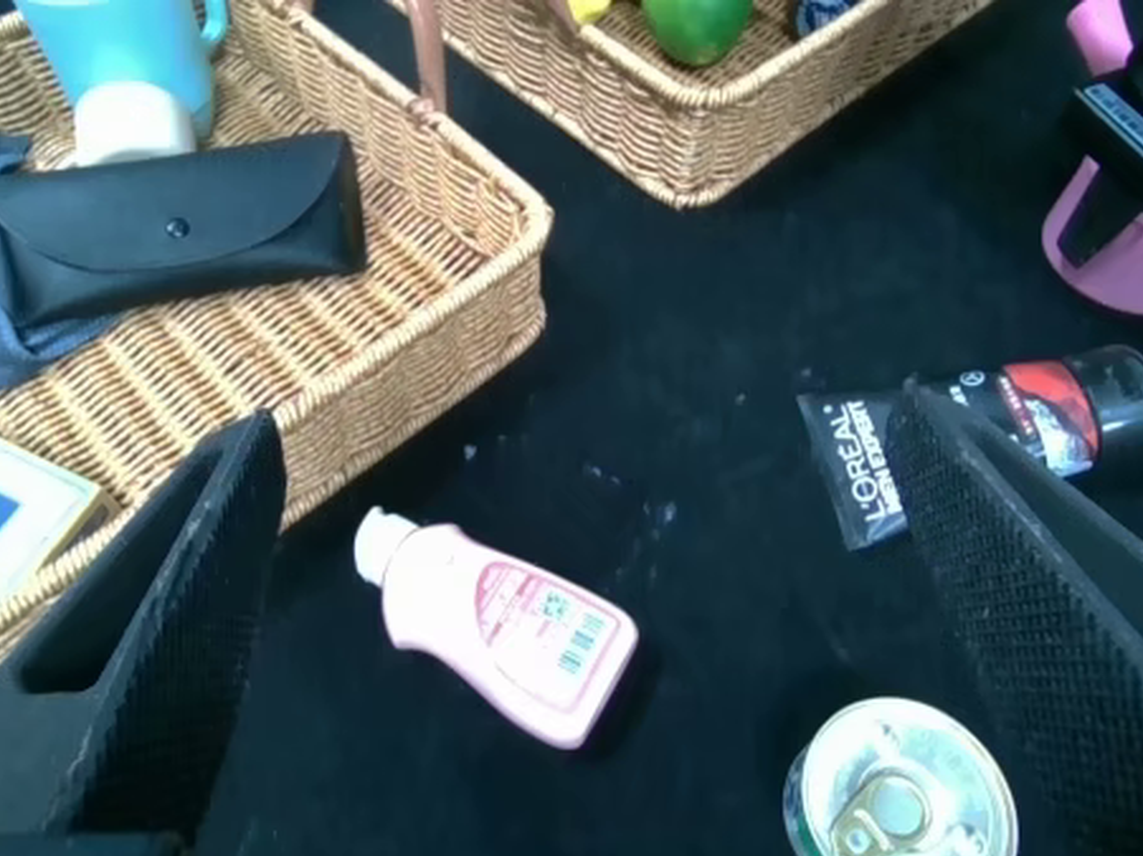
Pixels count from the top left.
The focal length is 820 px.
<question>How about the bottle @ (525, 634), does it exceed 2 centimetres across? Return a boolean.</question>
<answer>True</answer>
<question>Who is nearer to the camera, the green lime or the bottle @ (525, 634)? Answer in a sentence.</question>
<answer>It's the bottle.</answer>
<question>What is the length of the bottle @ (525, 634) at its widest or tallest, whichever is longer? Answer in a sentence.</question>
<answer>It comes to about 11.2 centimetres.</answer>
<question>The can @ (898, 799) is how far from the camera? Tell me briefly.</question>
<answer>26.0 centimetres, roughly.</answer>
